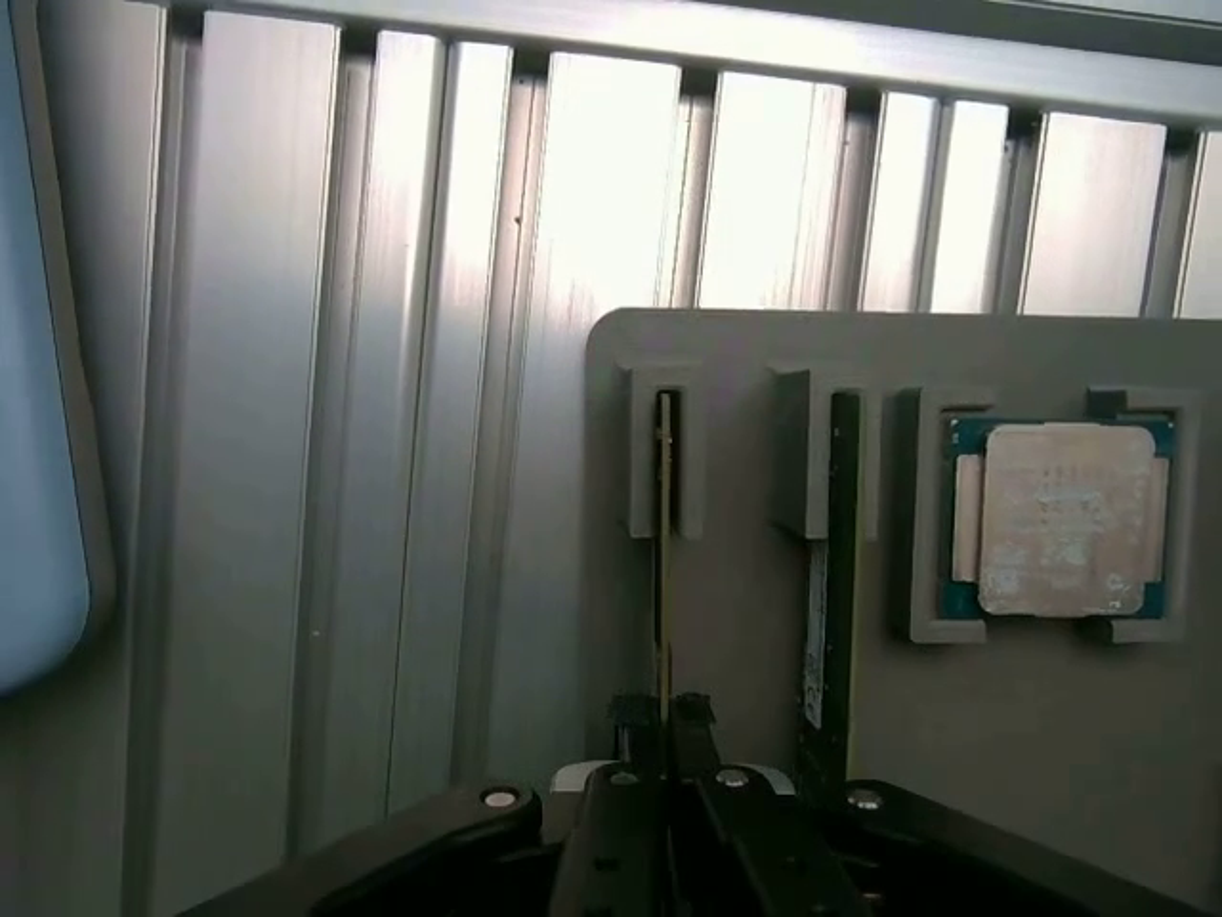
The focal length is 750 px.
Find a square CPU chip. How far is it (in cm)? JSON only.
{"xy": [1064, 518], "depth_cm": 16.5}
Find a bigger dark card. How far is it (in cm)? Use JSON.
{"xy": [841, 575], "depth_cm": 15.5}
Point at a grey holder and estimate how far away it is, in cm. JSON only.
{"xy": [764, 344], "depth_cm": 17.6}
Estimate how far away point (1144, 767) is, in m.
0.185
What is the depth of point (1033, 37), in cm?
18.1
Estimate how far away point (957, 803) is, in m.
0.184
